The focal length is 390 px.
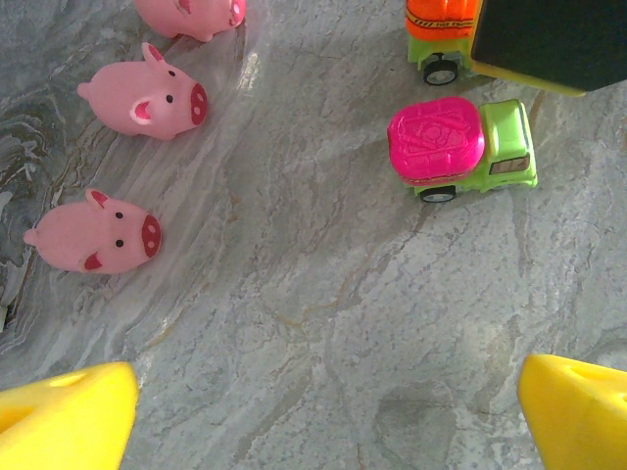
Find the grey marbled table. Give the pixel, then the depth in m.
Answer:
(323, 323), 0.150 m

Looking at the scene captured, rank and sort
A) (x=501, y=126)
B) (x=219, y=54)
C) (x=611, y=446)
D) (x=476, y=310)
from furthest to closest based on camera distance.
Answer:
(x=219, y=54) → (x=476, y=310) → (x=501, y=126) → (x=611, y=446)

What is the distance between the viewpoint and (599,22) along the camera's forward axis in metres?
0.084

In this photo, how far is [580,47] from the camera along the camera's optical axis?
0.092m

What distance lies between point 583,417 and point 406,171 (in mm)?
78

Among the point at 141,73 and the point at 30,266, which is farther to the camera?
the point at 30,266

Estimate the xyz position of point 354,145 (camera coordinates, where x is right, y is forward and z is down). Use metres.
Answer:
(0.015, 0.158, -0.037)

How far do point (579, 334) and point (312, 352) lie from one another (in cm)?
9.6

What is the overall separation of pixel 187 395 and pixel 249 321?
40mm

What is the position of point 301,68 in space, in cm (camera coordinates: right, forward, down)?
(-0.7, 16.7, -7.3)

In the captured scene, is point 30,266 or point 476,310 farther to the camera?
point 30,266

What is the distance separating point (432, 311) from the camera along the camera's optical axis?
143 mm

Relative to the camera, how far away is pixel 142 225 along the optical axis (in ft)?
0.508

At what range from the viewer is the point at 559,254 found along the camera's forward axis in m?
0.137

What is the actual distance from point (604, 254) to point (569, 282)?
0.052ft

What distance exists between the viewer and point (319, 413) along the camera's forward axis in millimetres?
146

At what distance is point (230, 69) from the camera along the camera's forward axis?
0.571 feet

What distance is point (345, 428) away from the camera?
14.3cm
